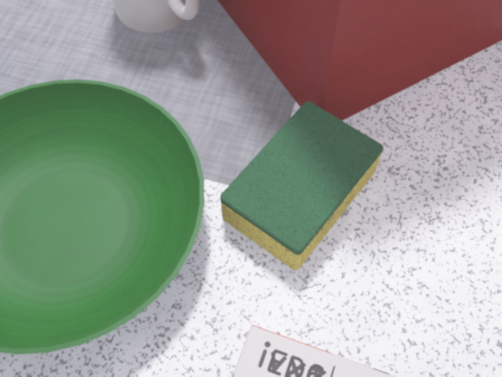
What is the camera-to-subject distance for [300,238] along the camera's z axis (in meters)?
0.362

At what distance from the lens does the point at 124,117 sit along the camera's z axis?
0.419 metres

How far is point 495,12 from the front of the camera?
0.437 metres

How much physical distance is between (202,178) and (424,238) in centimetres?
15.4

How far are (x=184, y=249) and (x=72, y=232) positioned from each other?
9.0 centimetres

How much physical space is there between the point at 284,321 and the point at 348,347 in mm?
42

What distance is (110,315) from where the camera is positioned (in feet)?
1.149

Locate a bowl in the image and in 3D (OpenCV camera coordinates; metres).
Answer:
(89, 210), at (-0.111, 0.015, 0.405)

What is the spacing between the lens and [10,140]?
418 mm

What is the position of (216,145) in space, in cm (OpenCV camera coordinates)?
(-2.6, -3.2, 43.5)

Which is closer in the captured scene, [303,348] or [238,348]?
[303,348]

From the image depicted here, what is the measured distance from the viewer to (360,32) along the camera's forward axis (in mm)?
364

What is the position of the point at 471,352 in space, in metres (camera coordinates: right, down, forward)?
(0.135, 0.100, 0.360)

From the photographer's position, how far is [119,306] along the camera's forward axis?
1.166 ft

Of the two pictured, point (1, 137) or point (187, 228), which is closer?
point (187, 228)

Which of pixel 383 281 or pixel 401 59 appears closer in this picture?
pixel 383 281

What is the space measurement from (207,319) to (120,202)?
103 millimetres

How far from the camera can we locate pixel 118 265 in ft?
1.262
